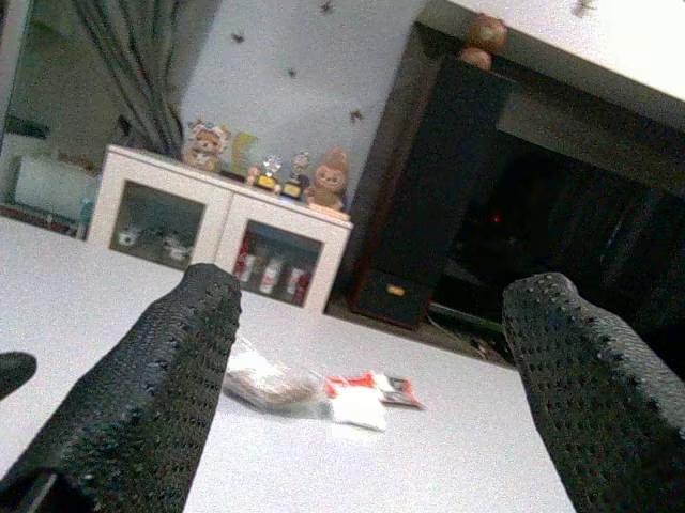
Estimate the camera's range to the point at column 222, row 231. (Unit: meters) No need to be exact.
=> 1.22 m
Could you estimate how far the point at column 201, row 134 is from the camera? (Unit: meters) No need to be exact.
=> 1.39 m
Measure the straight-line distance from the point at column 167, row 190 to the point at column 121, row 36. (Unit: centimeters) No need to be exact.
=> 57 cm
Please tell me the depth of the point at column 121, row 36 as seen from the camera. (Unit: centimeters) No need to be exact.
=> 134 cm
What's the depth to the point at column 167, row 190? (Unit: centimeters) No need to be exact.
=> 118 cm
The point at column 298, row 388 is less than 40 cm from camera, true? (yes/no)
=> No
